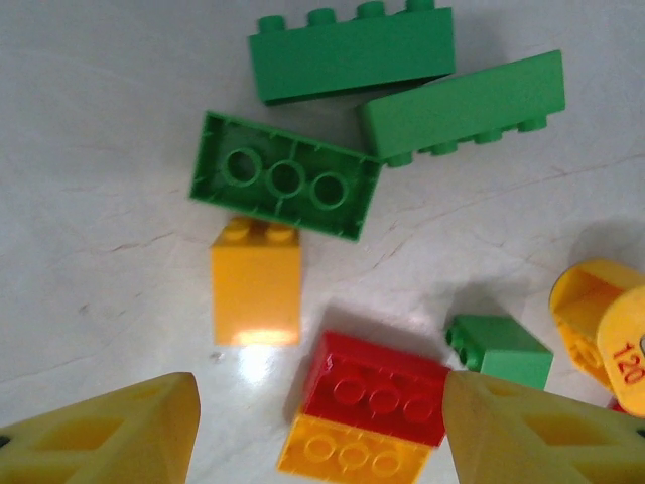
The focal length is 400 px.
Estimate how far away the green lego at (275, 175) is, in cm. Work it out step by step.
Physical size: about 6.2 cm
Endpoints: (199, 154), (370, 201)
Size in the image = sqrt((370 - 199)^2 + (201 - 154)^2) = 177 px
Depth = focal length * physical size / size in the image = 400 * 6.2 / 177 = 14.0 cm
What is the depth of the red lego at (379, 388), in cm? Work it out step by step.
Physical size: about 3.5 cm
Endpoints: (369, 429), (390, 349)
Size in the image = sqrt((390 - 369)^2 + (429 - 349)^2) = 83 px
Depth = focal length * physical size / size in the image = 400 * 3.5 / 83 = 16.9 cm
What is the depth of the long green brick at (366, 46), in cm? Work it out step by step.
Physical size: about 6.2 cm
Endpoints: (253, 62), (452, 34)
Size in the image = sqrt((452 - 253)^2 + (62 - 34)^2) = 201 px
Depth = focal length * physical size / size in the image = 400 * 6.2 / 201 = 12.3 cm
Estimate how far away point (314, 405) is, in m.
0.167
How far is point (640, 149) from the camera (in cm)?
16.6
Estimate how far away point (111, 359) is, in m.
0.180
